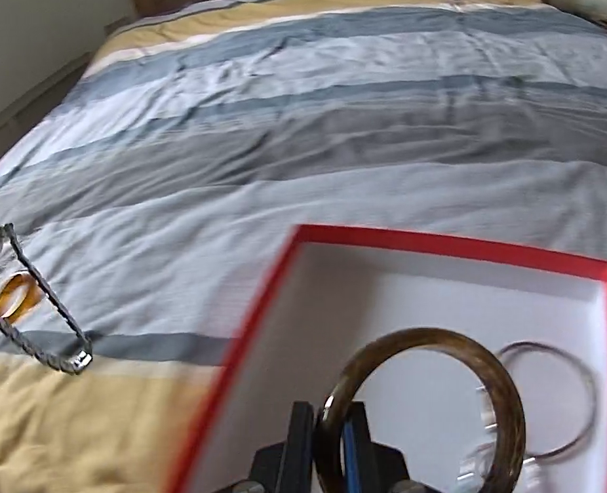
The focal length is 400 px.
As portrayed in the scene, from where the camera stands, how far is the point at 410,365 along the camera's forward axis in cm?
21.7

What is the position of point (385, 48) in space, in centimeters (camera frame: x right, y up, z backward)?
(14.6, 37.7, -68.4)

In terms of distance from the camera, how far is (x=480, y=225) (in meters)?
0.278

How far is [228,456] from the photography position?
0.200 metres

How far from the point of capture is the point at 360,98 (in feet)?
1.682

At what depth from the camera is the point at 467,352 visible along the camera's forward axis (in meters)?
0.113

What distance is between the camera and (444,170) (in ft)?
1.106

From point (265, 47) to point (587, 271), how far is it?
34.90 inches

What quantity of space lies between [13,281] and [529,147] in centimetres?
58.9

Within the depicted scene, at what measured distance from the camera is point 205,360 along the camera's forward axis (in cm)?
25.2

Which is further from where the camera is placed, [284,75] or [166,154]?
[284,75]

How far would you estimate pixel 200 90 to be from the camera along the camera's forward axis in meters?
0.714

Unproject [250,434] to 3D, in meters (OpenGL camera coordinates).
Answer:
(-0.031, -0.106, -0.209)

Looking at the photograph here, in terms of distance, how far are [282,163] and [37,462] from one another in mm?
356

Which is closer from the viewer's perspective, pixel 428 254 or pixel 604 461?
pixel 604 461

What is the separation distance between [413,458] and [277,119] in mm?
449
